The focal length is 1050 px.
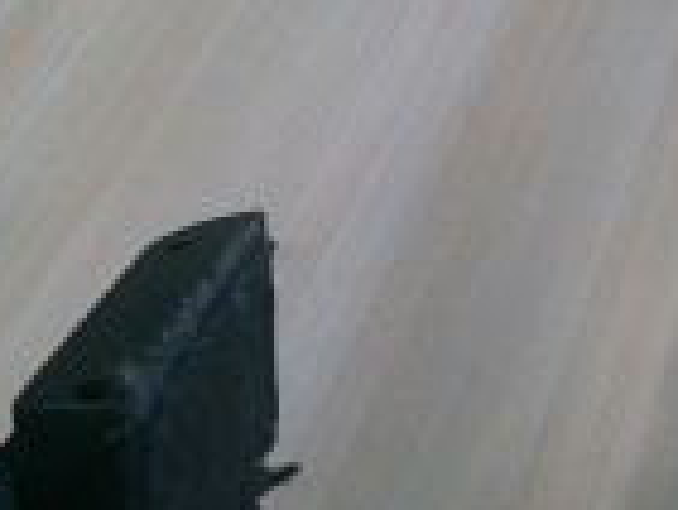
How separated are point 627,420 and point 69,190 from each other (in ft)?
0.32

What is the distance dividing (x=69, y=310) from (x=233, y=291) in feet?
0.27

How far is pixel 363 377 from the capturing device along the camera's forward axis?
0.15 m

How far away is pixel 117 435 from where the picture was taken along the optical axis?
7.2 cm

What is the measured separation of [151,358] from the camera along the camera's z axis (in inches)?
3.05

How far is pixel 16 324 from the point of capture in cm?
16.9

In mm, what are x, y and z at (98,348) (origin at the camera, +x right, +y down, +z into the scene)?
(-17, 7, 80)

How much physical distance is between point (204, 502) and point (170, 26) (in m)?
0.13

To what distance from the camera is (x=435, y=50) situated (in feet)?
0.61

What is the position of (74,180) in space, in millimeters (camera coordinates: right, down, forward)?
(-43, -13, 182)

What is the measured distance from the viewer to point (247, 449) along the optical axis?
0.318ft

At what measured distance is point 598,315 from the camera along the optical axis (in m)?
0.15

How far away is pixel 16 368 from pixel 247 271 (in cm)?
8.1

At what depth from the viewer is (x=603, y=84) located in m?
0.18

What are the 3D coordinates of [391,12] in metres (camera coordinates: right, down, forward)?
(0.010, -0.045, 0.192)

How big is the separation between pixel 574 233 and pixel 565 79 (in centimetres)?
3.1

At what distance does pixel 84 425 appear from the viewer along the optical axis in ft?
0.24

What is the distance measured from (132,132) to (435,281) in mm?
61
